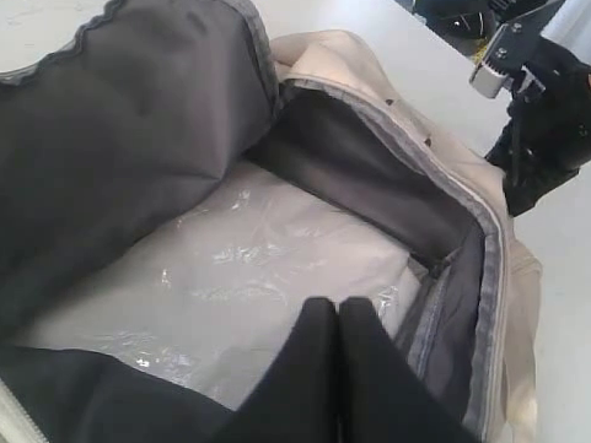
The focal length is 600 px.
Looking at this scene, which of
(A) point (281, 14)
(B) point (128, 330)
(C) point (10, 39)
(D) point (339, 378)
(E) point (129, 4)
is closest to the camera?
(D) point (339, 378)

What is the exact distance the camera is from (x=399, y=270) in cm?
41.6

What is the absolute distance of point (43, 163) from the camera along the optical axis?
36.3 centimetres

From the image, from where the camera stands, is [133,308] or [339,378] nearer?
[339,378]

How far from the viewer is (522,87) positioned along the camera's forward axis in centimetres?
44.0

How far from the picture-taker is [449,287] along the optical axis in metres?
0.36

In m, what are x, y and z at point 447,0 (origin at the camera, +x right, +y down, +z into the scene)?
(0.403, -0.585, 1.555)

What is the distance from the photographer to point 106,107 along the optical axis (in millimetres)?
407

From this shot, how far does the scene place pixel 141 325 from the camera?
35.6cm

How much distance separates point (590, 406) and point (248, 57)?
1.301 ft

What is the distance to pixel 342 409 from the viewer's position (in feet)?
0.30

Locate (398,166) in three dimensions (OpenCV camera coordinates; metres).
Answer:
(0.075, -0.040, 0.437)

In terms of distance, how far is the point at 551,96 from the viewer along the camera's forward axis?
421 millimetres

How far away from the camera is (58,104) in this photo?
395 millimetres

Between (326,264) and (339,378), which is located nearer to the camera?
(339,378)

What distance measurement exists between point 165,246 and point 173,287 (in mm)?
30

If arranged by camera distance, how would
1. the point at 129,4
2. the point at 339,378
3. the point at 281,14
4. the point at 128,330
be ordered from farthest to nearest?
the point at 281,14
the point at 129,4
the point at 128,330
the point at 339,378

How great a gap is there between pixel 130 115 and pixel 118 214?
7.7cm

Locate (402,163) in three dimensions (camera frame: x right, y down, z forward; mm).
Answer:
(78, -42, 434)

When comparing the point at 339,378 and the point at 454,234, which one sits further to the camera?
the point at 454,234

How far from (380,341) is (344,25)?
0.77 meters

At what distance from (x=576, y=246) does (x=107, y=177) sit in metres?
0.50

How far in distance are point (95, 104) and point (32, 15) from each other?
0.27 meters
